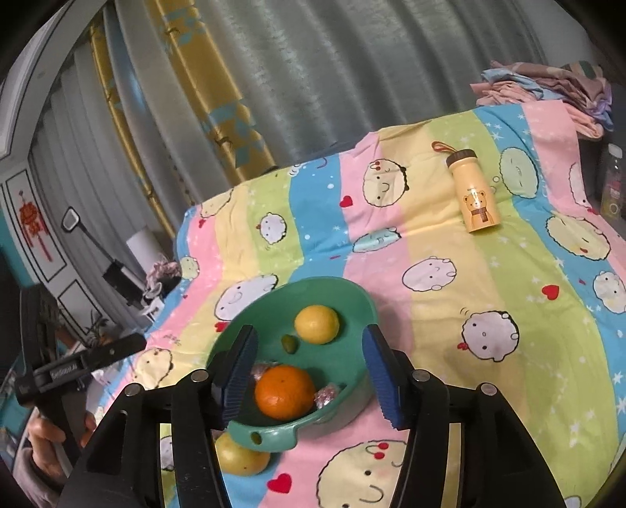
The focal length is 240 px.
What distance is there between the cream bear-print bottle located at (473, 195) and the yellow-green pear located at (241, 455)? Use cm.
It comes to 47.1 cm.
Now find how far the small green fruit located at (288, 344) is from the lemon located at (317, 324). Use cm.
About 6.0 cm.
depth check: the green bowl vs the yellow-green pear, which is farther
My answer is the green bowl.
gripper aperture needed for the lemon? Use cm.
Around 6.1 cm, I'd say.
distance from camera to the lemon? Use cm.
29.6 cm or so.
